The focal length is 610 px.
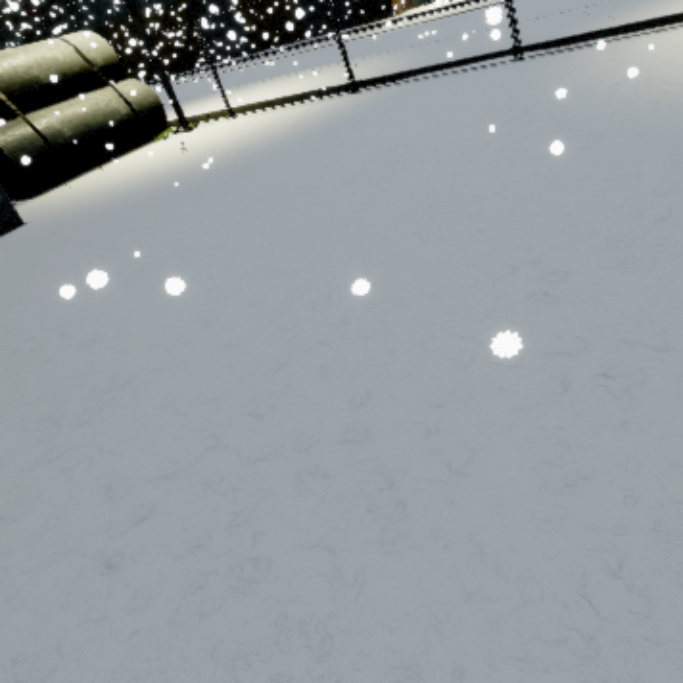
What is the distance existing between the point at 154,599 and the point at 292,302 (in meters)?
3.42

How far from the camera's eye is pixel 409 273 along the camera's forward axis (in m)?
6.34

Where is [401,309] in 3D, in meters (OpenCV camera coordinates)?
(0.59, -0.32, 5.73)

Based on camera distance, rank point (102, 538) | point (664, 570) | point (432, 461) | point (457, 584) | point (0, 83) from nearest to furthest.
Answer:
point (664, 570)
point (457, 584)
point (432, 461)
point (102, 538)
point (0, 83)

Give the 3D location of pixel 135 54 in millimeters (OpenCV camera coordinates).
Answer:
(-17279, -24674, 53007)

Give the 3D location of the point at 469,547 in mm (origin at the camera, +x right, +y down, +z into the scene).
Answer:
(699, 1081, 3332)

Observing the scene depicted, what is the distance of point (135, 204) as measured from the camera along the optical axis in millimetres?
13257

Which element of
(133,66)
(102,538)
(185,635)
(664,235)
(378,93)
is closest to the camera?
(185,635)

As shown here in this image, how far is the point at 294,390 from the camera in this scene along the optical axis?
17.1ft

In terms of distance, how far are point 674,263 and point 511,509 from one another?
9.20 feet

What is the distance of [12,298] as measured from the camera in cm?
1010

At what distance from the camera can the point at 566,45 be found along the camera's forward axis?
14.6 metres

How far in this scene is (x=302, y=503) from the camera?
13.4 feet

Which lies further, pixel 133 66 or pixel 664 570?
pixel 133 66

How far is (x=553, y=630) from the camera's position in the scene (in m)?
2.82

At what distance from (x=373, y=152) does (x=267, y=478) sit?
8.01m

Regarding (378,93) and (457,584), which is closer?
(457,584)

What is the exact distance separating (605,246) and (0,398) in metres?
6.34

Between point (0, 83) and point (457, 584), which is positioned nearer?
point (457, 584)

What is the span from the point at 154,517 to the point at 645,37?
1391cm

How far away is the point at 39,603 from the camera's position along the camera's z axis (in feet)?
13.8

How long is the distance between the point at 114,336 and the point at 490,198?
4723mm

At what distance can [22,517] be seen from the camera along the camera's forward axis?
507 cm
